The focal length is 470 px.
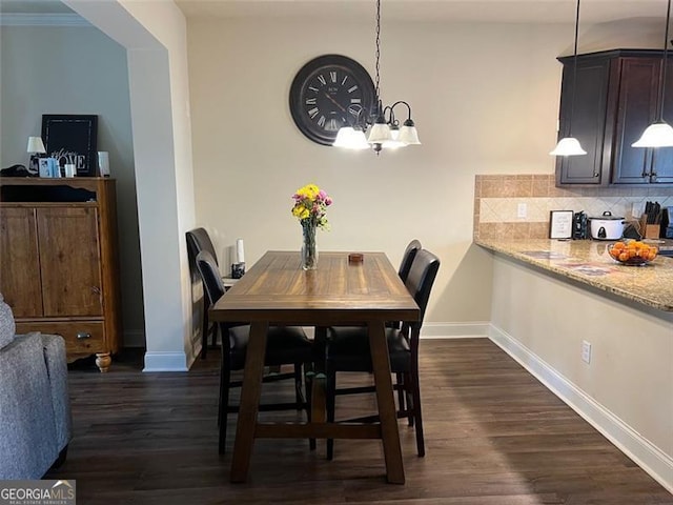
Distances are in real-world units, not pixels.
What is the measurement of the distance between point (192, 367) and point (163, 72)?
2.05 m

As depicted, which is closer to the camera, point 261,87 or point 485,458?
point 485,458

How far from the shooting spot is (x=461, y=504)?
6.40ft

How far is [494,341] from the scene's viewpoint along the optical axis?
3.94 metres

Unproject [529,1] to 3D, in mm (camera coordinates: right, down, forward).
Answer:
(1330, -1729, 3227)

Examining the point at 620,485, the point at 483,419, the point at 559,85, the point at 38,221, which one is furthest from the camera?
the point at 559,85

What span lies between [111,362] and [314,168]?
214 cm

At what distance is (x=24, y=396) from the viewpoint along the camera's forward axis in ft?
6.13

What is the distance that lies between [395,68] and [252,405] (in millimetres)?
2820

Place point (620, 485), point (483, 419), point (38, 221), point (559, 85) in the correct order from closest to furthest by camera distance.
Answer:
point (620, 485)
point (483, 419)
point (38, 221)
point (559, 85)

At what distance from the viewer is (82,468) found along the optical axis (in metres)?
2.19

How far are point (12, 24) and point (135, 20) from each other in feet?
5.49

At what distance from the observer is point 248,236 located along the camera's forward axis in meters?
3.86

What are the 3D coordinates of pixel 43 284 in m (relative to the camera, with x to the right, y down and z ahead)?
(-2.04, 0.22, 3.25)

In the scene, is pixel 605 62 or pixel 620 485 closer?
pixel 620 485

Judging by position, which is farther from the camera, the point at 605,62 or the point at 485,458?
the point at 605,62

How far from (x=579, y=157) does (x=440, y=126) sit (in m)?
1.12

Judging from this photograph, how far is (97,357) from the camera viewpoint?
333 centimetres

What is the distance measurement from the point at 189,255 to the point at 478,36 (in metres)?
2.82

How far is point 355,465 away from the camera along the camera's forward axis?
223 cm

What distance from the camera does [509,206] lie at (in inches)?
154

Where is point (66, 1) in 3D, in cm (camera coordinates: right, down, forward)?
(-128, -119, 222)

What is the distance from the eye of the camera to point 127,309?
12.6ft
